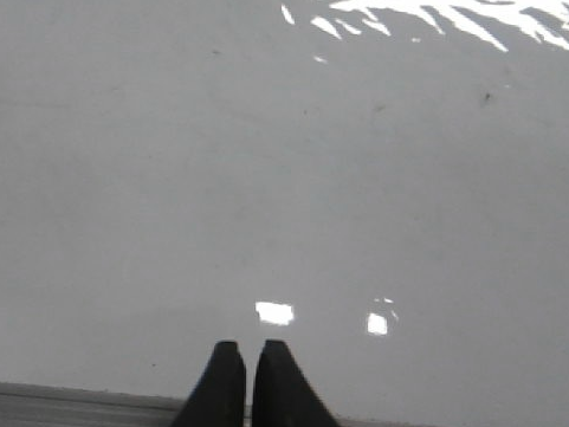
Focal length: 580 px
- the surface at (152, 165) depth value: 158 millimetres
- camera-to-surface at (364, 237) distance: 163 millimetres
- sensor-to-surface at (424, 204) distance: 167 millimetres
